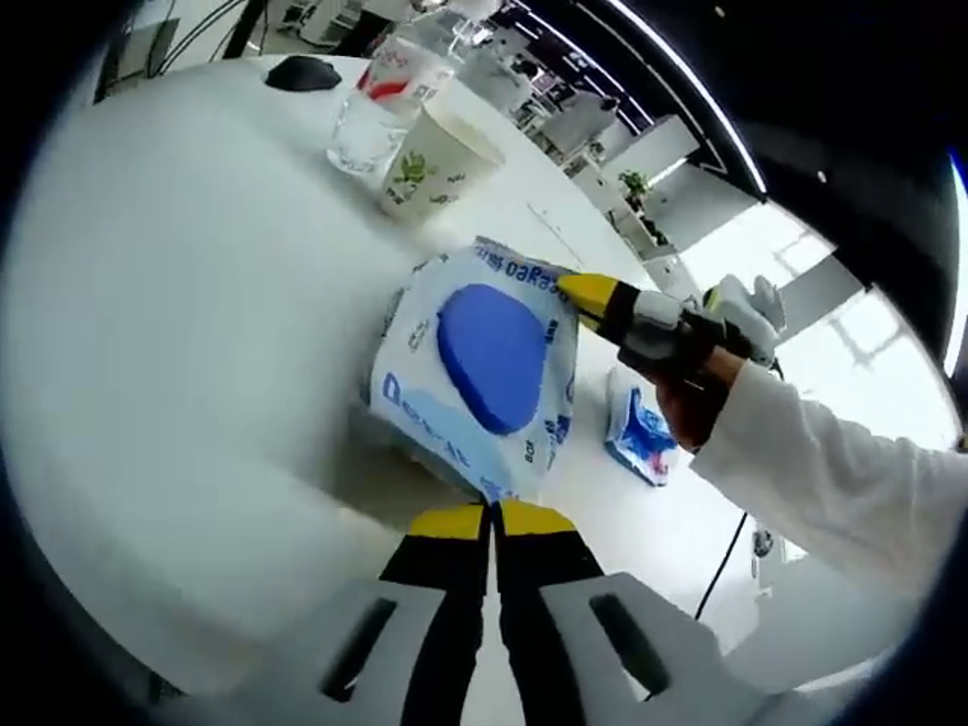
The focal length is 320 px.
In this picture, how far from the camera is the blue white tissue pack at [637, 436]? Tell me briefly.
The range from the camera to the blue white tissue pack at [637, 436] is 12.2 in.
